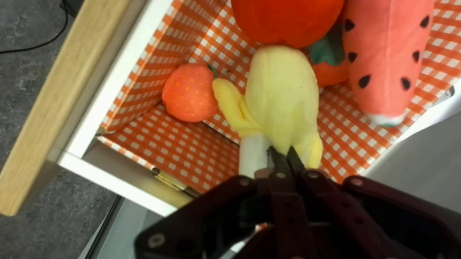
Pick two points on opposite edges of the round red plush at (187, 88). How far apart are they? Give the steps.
Real size ~ 5.0 cm
Edge pixels: (184, 65), (192, 121)
Size in the image = sqrt((192 - 184)**2 + (121 - 65)**2) = 57 px
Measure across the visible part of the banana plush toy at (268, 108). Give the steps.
Real size ~ 6.6 cm
Edge pixels: (222, 112), (318, 104)
Size in the image = sqrt((318 - 222)**2 + (112 - 104)**2) = 96 px
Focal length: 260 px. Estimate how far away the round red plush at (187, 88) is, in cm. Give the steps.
Distance from the camera = focal length * real size / size in the image = 260 * 5.0 / 57 = 22.8 cm
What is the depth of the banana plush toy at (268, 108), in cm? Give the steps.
Distance from the camera = focal length * real size / size in the image = 260 * 6.6 / 96 = 17.9 cm
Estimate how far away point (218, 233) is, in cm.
10.5
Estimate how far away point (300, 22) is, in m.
0.183
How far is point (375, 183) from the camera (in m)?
0.119
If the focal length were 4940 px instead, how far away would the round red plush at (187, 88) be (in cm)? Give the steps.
Distance from the camera = focal length * real size / size in the image = 4940 * 5.0 / 57 = 433.3 cm
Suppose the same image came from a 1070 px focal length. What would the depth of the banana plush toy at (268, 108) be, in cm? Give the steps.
Distance from the camera = focal length * real size / size in the image = 1070 * 6.6 / 96 = 73.6 cm
